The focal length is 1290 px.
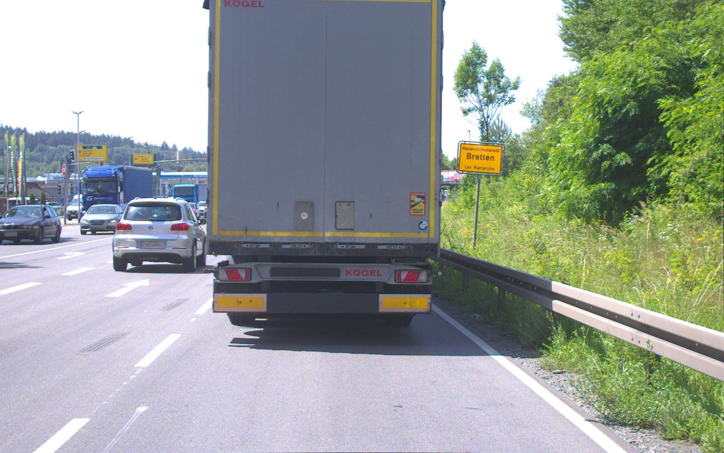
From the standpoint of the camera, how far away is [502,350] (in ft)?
46.2

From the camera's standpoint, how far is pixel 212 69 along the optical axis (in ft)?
45.0

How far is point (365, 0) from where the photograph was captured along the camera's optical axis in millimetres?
13831

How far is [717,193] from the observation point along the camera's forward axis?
23.3 meters

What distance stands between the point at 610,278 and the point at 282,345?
1033 cm

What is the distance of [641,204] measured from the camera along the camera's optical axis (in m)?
28.6

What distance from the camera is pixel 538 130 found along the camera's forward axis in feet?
206

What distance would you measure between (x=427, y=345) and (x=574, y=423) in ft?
16.8

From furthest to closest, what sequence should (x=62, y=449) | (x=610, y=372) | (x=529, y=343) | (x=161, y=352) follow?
(x=529, y=343), (x=161, y=352), (x=610, y=372), (x=62, y=449)

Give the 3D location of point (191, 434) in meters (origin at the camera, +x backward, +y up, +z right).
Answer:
(-8.77, -1.43, -1.14)

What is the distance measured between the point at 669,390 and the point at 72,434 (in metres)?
4.20

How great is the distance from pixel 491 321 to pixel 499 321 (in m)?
0.24

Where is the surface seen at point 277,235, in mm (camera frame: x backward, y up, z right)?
(-13778, -148, -878)

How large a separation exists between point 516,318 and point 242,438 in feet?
29.7

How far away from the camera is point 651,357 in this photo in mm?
10203

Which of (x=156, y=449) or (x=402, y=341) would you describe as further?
(x=402, y=341)

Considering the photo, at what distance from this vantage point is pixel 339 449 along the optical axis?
826 centimetres

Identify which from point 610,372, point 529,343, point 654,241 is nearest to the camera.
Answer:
point 610,372

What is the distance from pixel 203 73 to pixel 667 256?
31.0ft

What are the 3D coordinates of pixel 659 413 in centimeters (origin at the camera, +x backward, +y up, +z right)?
(-906, -134, 210)

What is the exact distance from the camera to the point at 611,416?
9.32 m

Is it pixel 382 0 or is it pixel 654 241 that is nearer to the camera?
pixel 382 0

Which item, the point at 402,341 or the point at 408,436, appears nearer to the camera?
the point at 408,436
